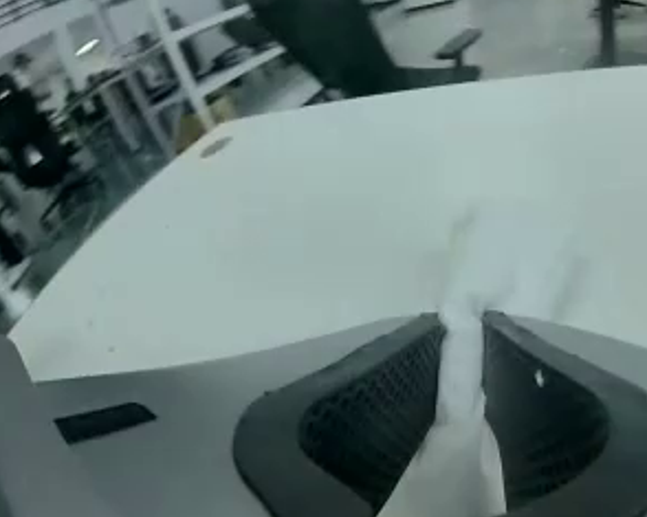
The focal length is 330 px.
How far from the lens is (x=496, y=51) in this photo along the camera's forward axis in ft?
7.431

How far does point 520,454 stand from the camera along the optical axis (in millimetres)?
86

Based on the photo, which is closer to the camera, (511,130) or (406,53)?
(511,130)

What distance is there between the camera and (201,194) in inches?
15.87

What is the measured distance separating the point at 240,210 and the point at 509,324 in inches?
10.98

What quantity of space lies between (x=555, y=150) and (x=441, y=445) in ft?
0.659

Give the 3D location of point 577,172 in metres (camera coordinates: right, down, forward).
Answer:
(0.159, -0.048, 0.166)

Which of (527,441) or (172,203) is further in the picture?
(172,203)

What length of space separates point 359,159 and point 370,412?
0.814 ft

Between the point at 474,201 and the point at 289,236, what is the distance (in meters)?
0.141

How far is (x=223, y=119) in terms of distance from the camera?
6.866ft

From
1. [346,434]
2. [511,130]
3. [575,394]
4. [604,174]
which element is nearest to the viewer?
[575,394]

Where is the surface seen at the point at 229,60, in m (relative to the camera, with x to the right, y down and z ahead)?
(-0.809, -1.419, 2.357)

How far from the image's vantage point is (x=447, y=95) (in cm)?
31.8

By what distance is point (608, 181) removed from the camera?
0.486 feet

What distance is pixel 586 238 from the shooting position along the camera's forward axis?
0.138 metres

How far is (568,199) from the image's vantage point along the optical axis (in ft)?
0.519
